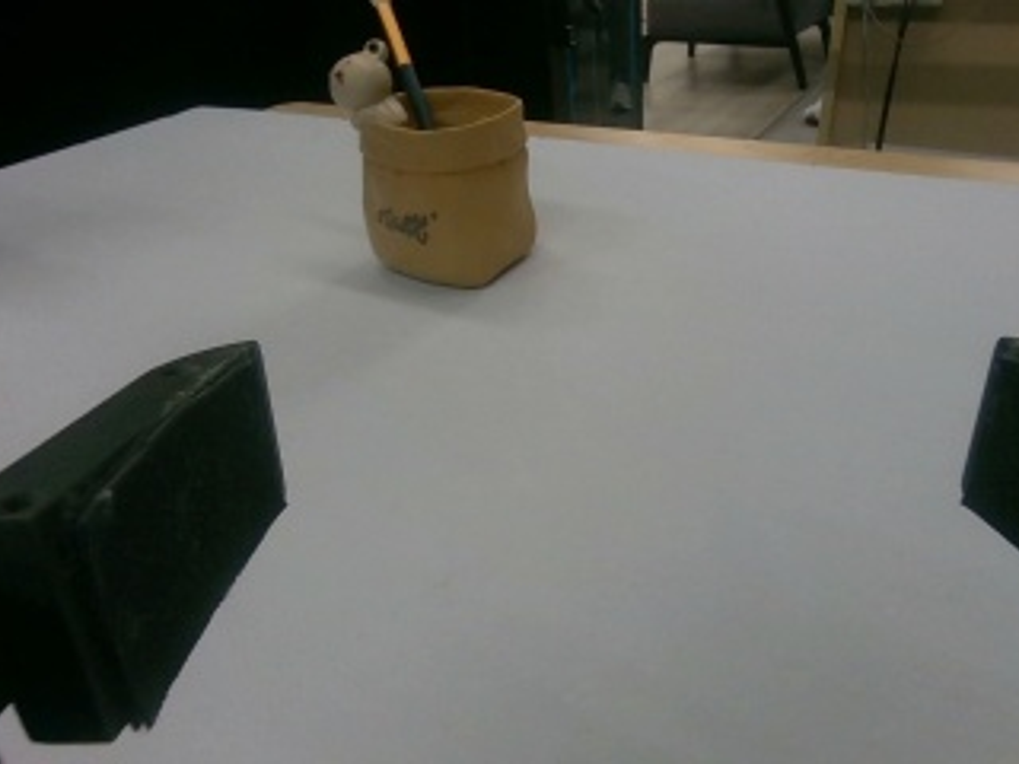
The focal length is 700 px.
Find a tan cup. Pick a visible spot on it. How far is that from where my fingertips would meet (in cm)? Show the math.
Where the fingertips would meet: pixel (626, 422), depth ~ 11.2 cm
Tan cup: pixel (447, 211), depth ~ 31.3 cm
Ahead = object depth - fingertip depth = 31.3 - 11.2 = 20.1 cm
Right of the fingertips ~ -6.5 cm
Down from the fingertips ~ -8.3 cm
Total distance = sqrt(ahead**2 + right**2 + down**2) = sqrt(20.1**2 + (-6.5)**2 + (-8.3)**2) = 22.7 cm
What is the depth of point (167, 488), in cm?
6.6
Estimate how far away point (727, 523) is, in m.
0.204
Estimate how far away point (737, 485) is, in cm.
21.7
